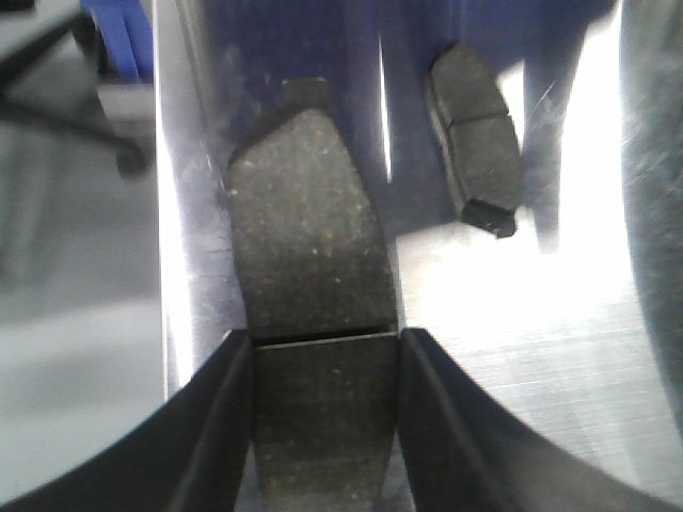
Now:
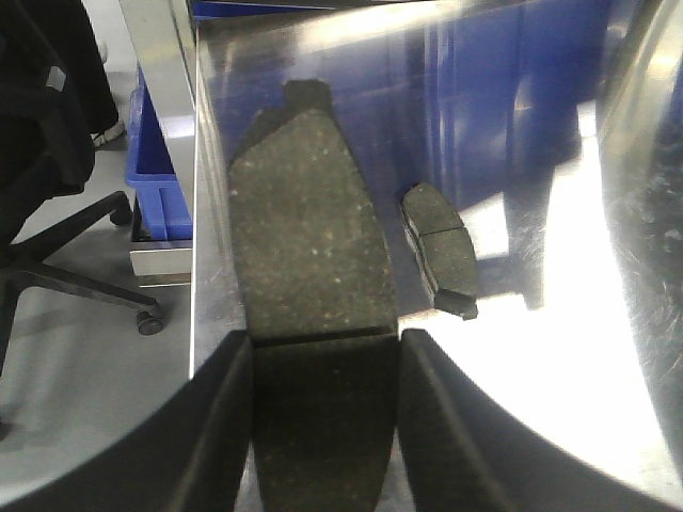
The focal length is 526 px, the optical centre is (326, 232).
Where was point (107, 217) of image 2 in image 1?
[70, 42]
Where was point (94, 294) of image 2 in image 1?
[66, 135]
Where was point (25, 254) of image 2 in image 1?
out of view
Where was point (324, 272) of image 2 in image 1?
moved
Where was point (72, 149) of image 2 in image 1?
out of view
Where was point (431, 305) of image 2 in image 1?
[458, 218]
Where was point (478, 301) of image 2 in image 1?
[518, 213]
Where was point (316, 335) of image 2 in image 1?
moved
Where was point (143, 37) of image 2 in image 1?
out of view
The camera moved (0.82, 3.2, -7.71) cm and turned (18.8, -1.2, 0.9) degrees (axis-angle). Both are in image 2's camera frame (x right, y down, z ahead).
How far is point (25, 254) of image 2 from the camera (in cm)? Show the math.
Same point in image 1: out of view, so can't triangulate
Estimated depth ≈ 114.7 cm
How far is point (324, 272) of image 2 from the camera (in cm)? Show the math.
Same point in image 1: it moved, so can't triangulate
Estimated depth ≈ 11.2 cm
